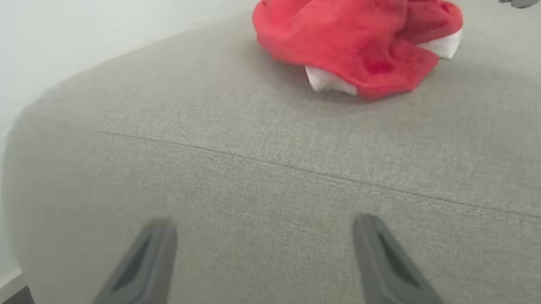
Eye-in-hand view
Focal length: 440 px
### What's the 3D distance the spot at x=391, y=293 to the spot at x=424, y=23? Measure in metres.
0.332 metres

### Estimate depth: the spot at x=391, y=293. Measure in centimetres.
8.3 centimetres

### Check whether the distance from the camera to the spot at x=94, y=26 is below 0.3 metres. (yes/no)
no

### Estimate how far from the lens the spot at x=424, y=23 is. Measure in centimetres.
36.9 centimetres

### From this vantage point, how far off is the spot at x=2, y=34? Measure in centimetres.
53.1 centimetres

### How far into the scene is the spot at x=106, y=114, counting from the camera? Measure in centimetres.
37.0 centimetres

